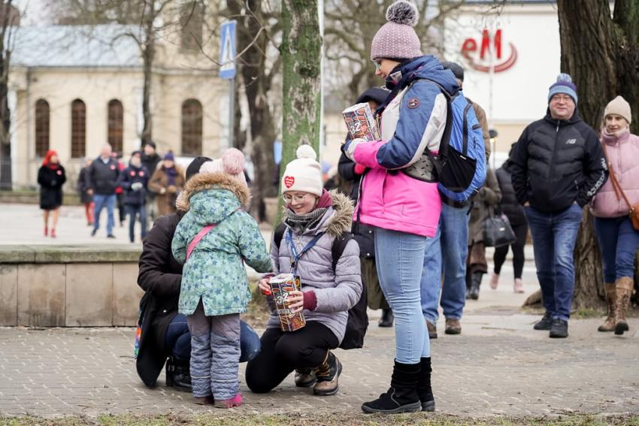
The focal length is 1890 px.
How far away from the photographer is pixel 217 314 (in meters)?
10.3

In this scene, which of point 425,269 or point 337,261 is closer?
point 337,261

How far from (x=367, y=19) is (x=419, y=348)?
35034 mm

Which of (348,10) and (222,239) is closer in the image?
(222,239)

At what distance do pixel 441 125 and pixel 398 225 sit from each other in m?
0.56

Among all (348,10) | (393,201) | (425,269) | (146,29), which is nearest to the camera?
(393,201)

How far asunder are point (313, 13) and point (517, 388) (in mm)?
6499

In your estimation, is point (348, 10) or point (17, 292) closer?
point (17, 292)

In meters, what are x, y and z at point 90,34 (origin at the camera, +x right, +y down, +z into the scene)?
(-5.66, -4.42, 46.64)

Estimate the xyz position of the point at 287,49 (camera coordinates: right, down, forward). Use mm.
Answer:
(-294, -1509, 17381)

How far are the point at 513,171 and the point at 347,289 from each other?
5.32 metres

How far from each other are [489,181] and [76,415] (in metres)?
10.6

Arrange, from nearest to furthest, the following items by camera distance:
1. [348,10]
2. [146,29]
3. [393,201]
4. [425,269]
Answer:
[393,201] → [425,269] → [146,29] → [348,10]

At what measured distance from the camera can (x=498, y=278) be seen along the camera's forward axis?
2588 cm

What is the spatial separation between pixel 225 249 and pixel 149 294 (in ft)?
3.92

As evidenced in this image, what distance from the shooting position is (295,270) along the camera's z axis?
11.0m

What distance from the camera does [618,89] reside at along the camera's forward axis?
1758 centimetres

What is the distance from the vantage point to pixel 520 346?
14.7 metres

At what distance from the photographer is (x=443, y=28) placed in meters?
48.7

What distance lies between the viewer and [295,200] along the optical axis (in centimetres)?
1080

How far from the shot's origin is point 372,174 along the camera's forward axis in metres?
10.1

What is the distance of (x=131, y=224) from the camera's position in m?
35.4

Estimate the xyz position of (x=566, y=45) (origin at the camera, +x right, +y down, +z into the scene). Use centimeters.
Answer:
(232, -158, 1773)
